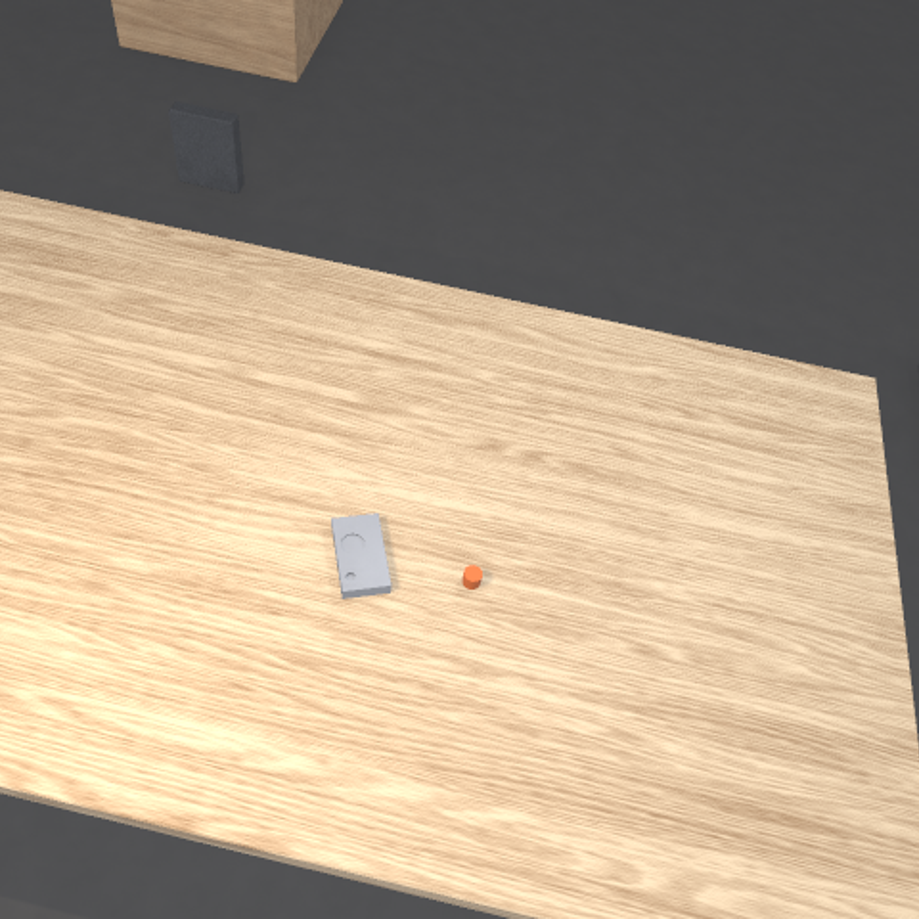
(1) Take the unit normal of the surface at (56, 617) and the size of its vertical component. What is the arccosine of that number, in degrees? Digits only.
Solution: 0
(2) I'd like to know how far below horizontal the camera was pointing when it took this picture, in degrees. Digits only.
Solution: 52
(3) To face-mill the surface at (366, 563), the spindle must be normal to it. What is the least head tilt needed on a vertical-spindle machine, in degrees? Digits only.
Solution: 1
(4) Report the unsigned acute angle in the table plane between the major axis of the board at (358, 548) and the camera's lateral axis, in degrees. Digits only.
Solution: 78
